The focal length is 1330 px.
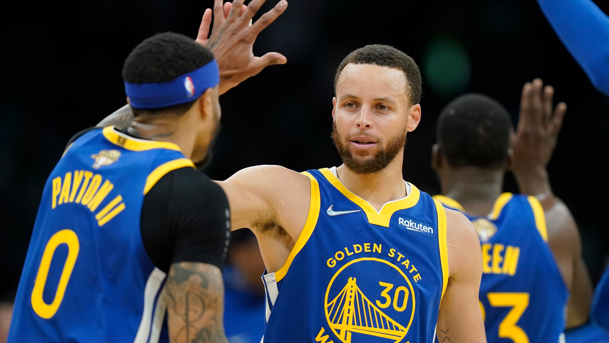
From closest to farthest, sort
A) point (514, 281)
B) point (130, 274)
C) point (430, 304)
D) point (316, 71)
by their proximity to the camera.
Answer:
point (130, 274), point (430, 304), point (514, 281), point (316, 71)

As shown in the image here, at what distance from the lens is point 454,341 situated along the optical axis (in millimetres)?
7484

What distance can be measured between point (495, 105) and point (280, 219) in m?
4.62

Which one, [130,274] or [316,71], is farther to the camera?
[316,71]

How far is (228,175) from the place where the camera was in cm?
2170

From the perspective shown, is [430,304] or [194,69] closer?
[194,69]

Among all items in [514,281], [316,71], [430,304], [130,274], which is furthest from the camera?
[316,71]

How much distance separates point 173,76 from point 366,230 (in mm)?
2133

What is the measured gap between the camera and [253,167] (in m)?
7.25

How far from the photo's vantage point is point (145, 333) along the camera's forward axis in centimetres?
501

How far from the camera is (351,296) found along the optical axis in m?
6.88

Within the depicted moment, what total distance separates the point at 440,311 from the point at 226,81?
1787 millimetres

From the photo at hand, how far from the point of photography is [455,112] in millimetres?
11242

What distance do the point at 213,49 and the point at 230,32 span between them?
0.48 ft

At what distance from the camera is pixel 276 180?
725 centimetres

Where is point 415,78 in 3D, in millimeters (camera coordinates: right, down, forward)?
(656, -551, 7859)

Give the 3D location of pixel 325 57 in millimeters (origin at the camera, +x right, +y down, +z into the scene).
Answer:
(363, -1946, 22719)

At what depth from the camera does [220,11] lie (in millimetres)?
7672

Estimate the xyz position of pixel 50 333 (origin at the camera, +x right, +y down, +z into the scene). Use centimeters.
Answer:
(-97, 62, 508)

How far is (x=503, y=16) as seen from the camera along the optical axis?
2406 centimetres

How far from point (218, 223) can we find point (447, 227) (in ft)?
9.08

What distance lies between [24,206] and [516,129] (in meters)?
10.6

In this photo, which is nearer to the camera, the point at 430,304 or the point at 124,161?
the point at 124,161
